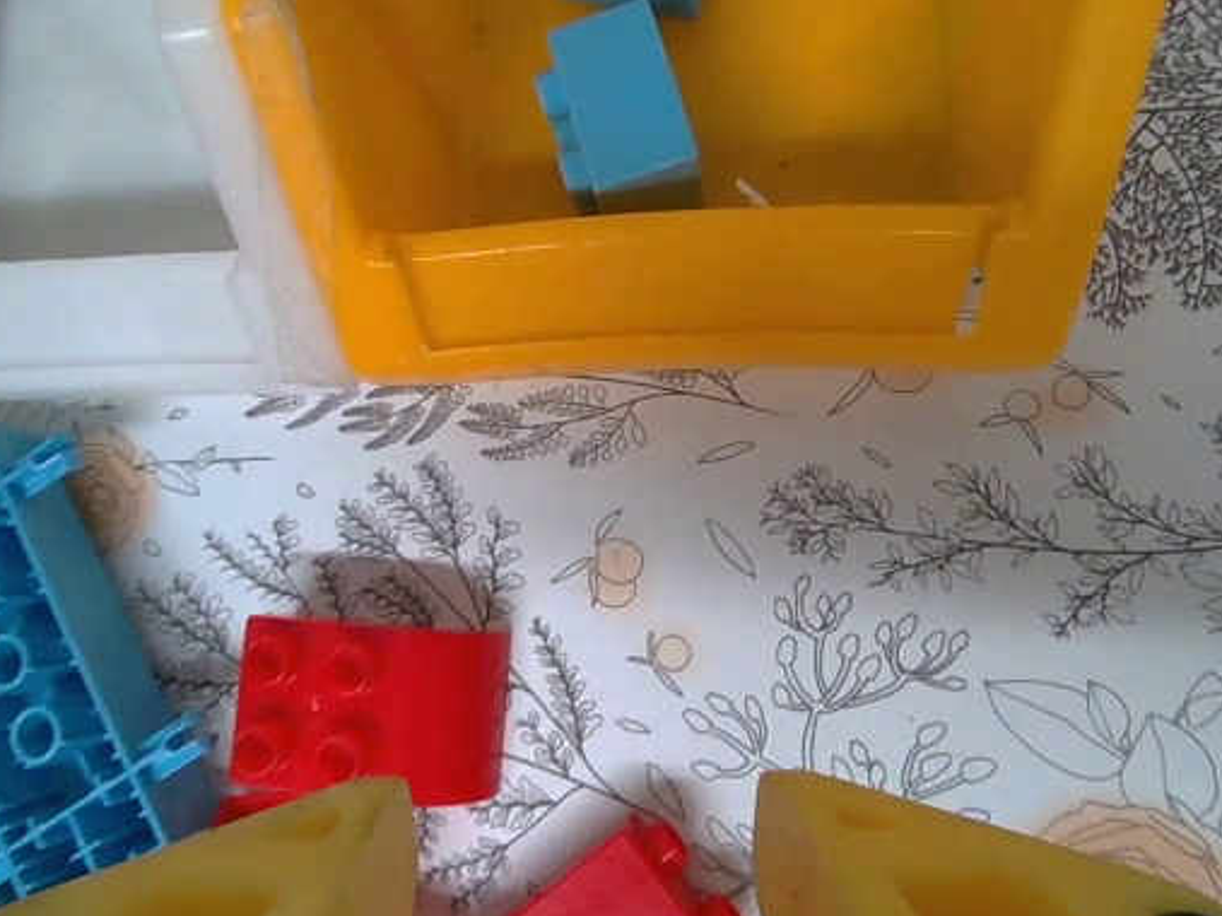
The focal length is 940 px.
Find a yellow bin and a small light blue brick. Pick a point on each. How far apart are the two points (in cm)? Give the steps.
Yellow bin: pixel (912, 61), depth ≈ 18.5 cm
Small light blue brick: pixel (611, 100), depth ≈ 16.4 cm
Offset in the image plane ≈ 6.3 cm
Depth offset = 18.5 - 16.4 = 2.1 cm
Straight-line distance = √(offset in the image plane² + depth offset²) = √(6.3² + 2.1²) = 6.6 cm
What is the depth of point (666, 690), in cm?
18.0
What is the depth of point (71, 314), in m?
0.173
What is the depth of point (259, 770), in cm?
17.0
